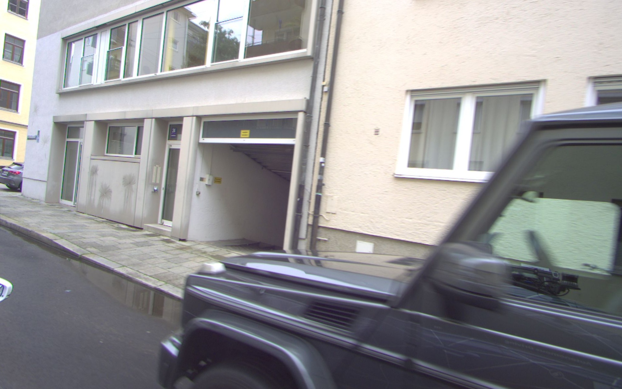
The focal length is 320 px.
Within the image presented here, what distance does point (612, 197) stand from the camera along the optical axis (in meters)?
2.00

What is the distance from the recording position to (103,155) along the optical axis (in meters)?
10.3

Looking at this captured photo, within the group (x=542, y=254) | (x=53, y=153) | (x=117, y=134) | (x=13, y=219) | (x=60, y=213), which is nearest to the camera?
(x=542, y=254)

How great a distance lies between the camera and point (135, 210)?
28.1ft

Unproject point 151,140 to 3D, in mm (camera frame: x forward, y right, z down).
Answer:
(8380, -4215, -1577)

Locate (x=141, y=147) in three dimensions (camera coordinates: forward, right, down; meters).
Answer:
(9.20, -4.91, -1.56)

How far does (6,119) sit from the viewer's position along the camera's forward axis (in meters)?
22.8

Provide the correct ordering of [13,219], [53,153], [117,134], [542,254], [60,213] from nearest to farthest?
1. [542,254]
2. [13,219]
3. [60,213]
4. [117,134]
5. [53,153]

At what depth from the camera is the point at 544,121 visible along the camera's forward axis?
40.5 inches

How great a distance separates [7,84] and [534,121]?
113 feet

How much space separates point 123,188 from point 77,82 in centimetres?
546

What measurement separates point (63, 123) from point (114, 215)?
17.2 feet

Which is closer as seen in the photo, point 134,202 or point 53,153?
point 134,202

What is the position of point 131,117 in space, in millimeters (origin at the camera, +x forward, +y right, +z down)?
(8916, -5043, -2299)

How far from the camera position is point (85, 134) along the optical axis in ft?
33.4

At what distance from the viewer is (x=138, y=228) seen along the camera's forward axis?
336 inches

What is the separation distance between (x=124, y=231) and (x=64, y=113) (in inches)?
255

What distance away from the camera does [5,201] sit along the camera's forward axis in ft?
35.8

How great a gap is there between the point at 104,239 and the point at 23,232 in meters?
1.96

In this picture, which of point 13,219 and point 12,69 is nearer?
point 13,219

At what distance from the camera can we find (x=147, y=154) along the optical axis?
8.44 m

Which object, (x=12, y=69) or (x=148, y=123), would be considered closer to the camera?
(x=148, y=123)

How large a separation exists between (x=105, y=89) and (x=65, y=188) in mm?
4507
